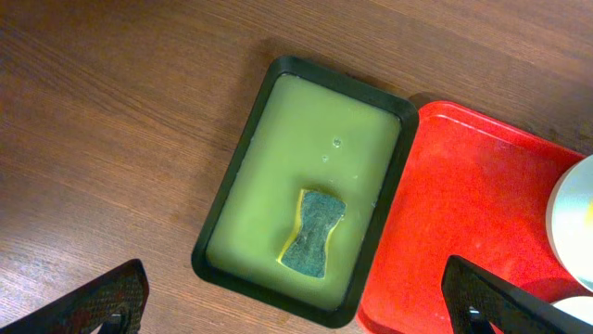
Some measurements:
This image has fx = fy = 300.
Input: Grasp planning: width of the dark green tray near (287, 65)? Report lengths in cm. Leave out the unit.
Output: 19.1
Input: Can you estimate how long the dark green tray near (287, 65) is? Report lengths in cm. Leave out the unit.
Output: 28.0
